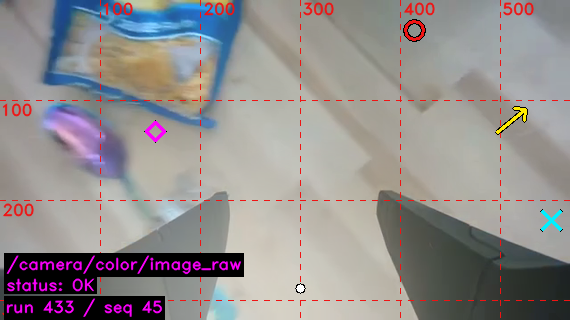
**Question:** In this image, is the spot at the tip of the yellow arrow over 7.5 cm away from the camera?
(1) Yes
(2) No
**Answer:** (1) Yes

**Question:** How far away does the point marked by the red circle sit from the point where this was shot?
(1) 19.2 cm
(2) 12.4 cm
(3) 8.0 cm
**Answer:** (1) 19.2 cm

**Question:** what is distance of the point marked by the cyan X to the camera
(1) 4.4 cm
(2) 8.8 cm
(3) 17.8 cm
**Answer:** (3) 17.8 cm

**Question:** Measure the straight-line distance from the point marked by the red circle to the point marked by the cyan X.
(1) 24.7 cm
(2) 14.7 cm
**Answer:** (2) 14.7 cm

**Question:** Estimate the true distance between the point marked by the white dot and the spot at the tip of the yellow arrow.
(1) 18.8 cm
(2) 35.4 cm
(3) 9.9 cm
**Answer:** (1) 18.8 cm

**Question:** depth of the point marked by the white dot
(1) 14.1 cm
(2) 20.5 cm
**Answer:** (2) 20.5 cm

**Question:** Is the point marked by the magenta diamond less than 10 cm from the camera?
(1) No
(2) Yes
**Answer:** (1) No

